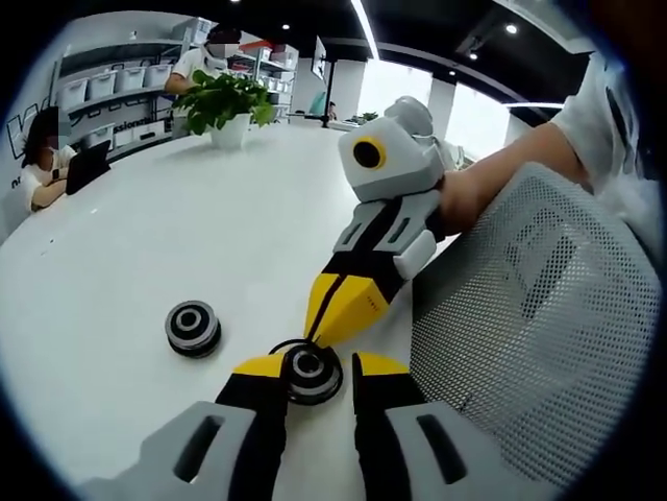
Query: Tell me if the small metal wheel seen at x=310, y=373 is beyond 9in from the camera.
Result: No
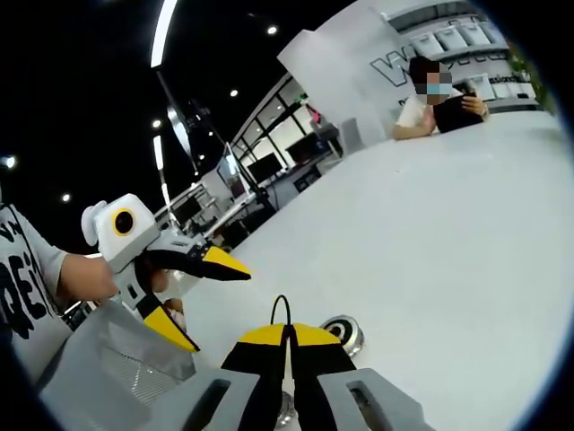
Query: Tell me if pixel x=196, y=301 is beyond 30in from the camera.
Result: No
